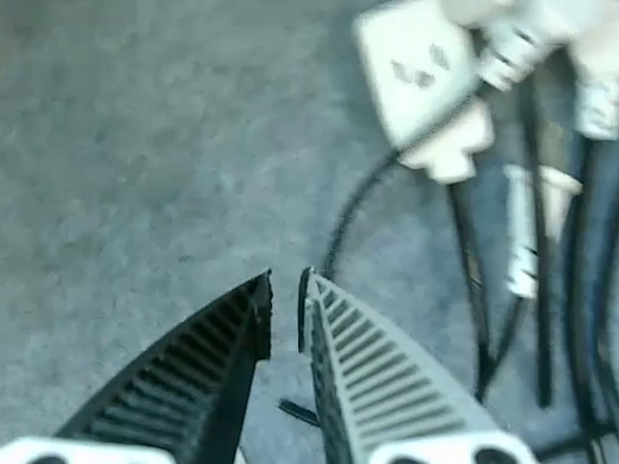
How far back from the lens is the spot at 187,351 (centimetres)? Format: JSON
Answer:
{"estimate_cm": 10.3}
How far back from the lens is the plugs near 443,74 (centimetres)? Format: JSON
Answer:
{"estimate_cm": 16.7}
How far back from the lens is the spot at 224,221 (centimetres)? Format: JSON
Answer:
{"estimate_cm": 23.2}
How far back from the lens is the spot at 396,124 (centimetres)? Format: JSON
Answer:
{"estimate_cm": 17.6}
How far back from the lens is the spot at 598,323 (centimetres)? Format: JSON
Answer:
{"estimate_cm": 18.5}
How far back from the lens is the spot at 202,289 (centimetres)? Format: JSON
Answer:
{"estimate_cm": 24.1}
